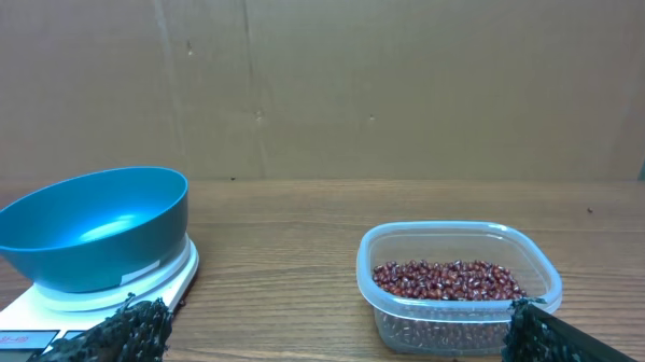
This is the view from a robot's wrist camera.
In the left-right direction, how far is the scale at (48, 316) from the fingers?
About 26.6 centimetres left.

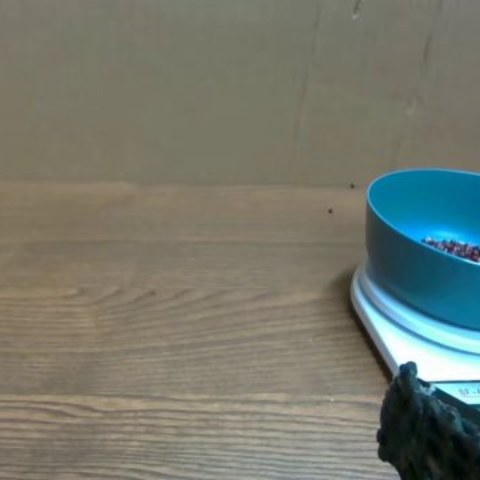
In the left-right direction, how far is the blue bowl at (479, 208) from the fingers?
About 26.6 centimetres right.

